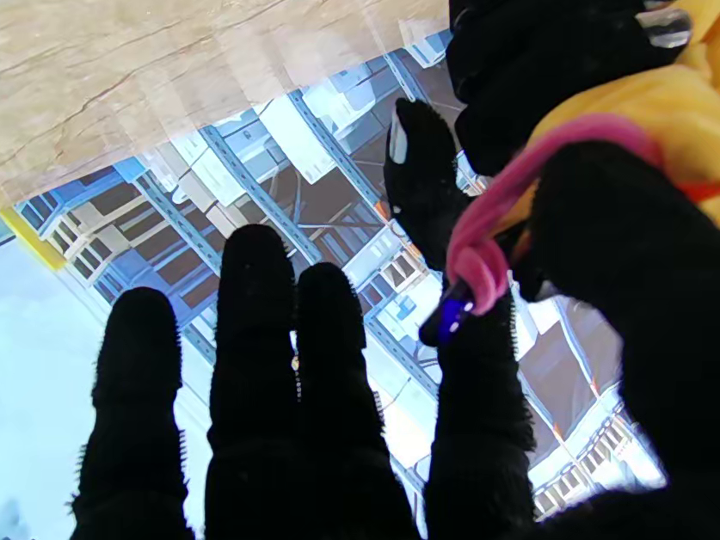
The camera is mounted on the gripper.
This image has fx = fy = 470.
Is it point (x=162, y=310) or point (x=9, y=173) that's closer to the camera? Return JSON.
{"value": "point (x=162, y=310)"}

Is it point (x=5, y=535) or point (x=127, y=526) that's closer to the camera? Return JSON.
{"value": "point (x=127, y=526)"}

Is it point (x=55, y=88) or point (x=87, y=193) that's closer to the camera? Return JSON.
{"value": "point (x=55, y=88)"}

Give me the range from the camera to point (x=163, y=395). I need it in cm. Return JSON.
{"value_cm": 11.4}

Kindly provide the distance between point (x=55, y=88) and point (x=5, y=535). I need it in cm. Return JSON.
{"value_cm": 31.7}

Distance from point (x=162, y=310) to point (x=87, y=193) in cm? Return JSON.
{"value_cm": 37.8}

